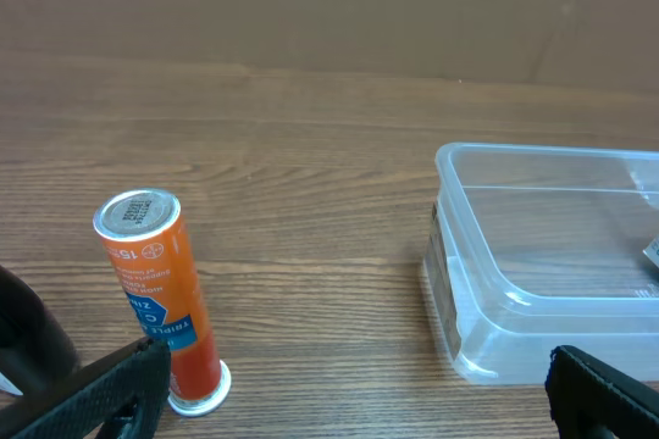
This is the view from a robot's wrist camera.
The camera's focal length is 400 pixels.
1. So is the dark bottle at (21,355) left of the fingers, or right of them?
left
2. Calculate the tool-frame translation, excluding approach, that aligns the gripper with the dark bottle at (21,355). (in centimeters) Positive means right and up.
(-15.2, -6.1)
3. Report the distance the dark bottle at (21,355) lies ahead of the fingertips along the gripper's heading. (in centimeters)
6.1
